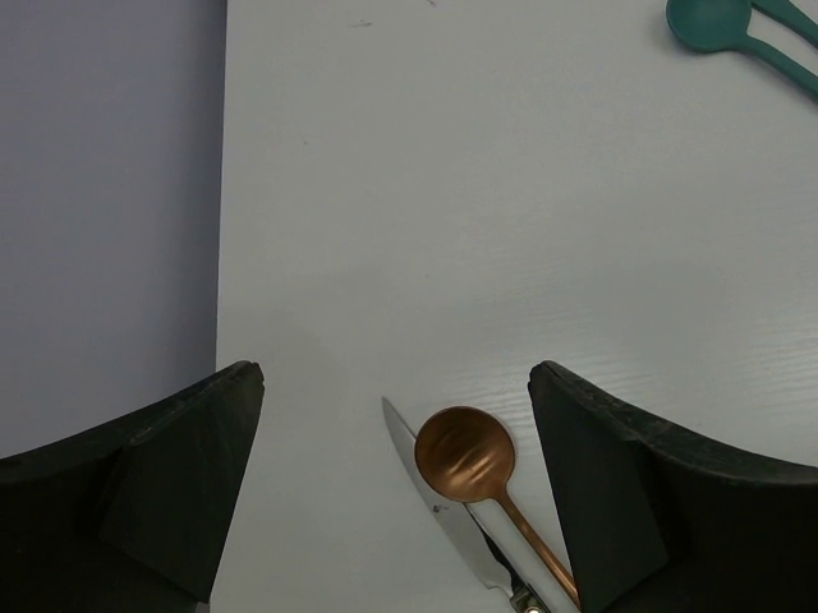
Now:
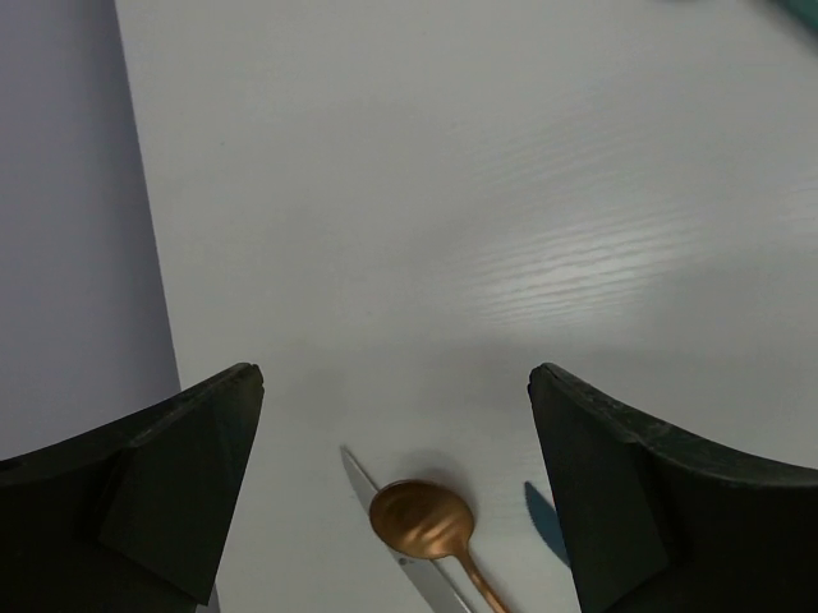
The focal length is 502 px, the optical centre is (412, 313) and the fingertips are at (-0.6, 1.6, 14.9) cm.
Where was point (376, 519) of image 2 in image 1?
[420, 452]
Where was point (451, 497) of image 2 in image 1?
[495, 427]
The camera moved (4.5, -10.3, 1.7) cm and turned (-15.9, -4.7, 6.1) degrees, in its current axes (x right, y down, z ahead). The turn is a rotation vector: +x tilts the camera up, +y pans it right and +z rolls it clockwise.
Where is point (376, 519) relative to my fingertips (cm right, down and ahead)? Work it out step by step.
Match in image 1: (420, 452)
Lens distortion: small
With the camera's turn undone = (420, 452) rotated by (15.9, 4.7, -6.1) degrees = (467, 306)
Parallax in y = 306 - 519 = -213 px
Pixels from centre = 306 - 313 = -7 px
Depth = (focal length * move down - pixels from centre * move ahead) / parallax = (502 * (-10.3) - (-7) * 1.7) / (-213) = (-5170.6 - (-11.9)) / (-213) = -5158.7 / (-213) = 24.2 cm
Right of the camera = (x - centre x) * depth / focal length = (376 - 412) * 24.2 / 502 = -1.7 cm
Down from the camera = (y - centre y) * depth / focal length = (519 - 313) * 24.2 / 502 = 9.9 cm
From the fingertips = (right, down, depth) - fingertips = (-1.7, 9.9, 24.2) - (-0.6, 1.6, 14.9) = (-1.1, 8.3, 9.3) cm
Would the fingertips close on that exact spot? no
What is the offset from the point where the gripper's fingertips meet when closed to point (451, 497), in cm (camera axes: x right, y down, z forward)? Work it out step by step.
Match in image 1: (495, 427)
Lens distortion: small
With the camera's turn undone = (495, 427) rotated by (15.9, 4.7, -6.1) degrees = (540, 275)
Parallax in y = 275 - 497 = -222 px
Pixels from centre = 275 - 313 = -38 px
Depth = (focal length * move down - pixels from centre * move ahead) / parallax = (502 * (-10.3) - (-38) * 1.7) / (-222) = (-5170.6 - (-64.6)) / (-222) = -5106 / (-222) = 23.0 cm
Right of the camera = (x - centre x) * depth / focal length = (451 - 412) * 23.0 / 502 = 1.8 cm
Down from the camera = (y - centre y) * depth / focal length = (497 - 313) * 23.0 / 502 = 8.4 cm
From the fingertips = (right, down, depth) - fingertips = (1.8, 8.4, 23.0) - (-0.6, 1.6, 14.9) = (2.4, 6.8, 8.1) cm
Would the fingertips close on that exact spot? no
